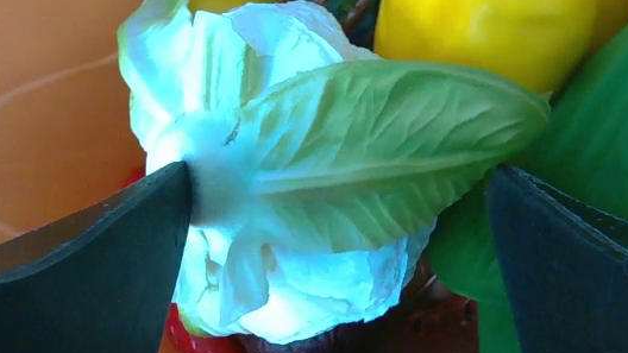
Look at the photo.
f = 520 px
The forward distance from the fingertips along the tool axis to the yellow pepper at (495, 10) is 3 centimeters.
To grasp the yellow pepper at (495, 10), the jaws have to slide right.
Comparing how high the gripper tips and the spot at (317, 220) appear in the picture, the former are higher.
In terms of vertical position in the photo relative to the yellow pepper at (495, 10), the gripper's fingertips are further down.
